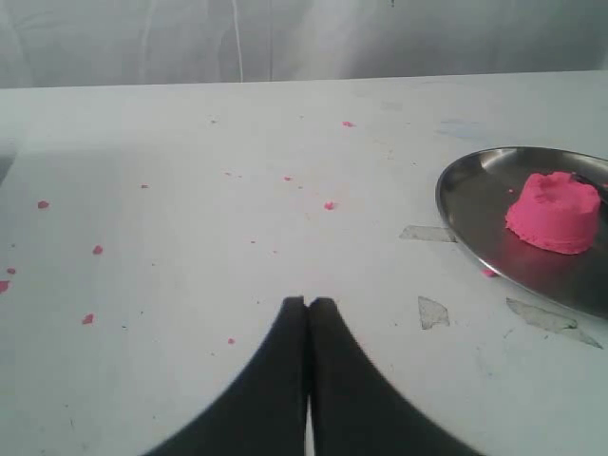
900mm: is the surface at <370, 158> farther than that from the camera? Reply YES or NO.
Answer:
NO
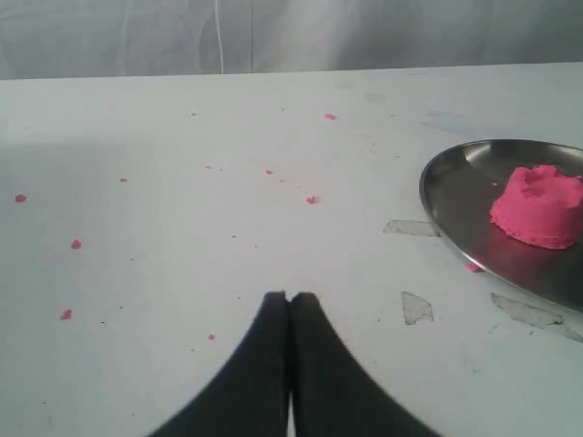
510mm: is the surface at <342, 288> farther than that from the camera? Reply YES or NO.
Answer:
NO
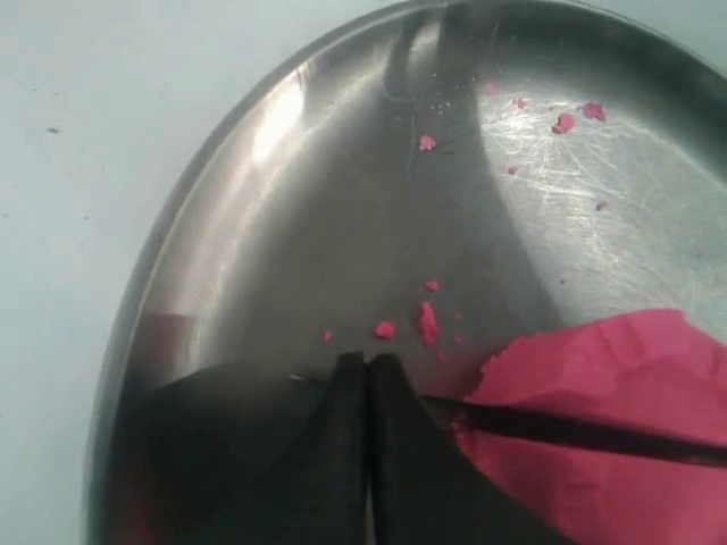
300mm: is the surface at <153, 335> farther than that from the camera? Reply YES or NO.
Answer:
NO
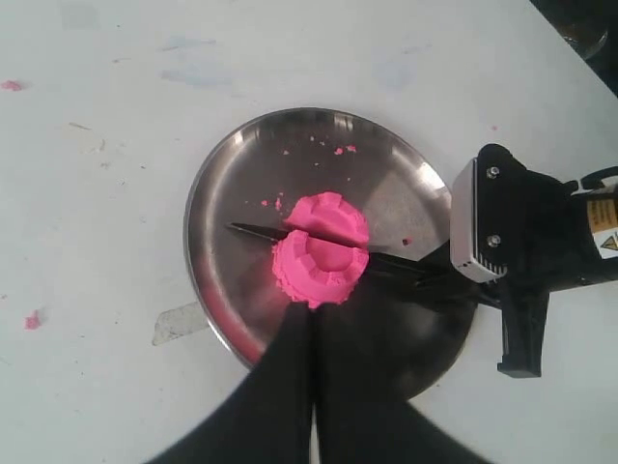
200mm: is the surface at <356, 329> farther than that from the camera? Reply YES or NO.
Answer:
YES
